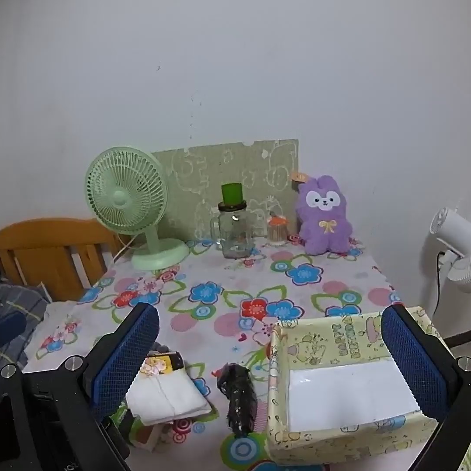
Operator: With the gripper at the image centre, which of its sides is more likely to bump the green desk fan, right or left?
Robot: left
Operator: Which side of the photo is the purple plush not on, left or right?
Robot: left
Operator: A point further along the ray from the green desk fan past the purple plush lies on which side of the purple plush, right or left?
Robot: right
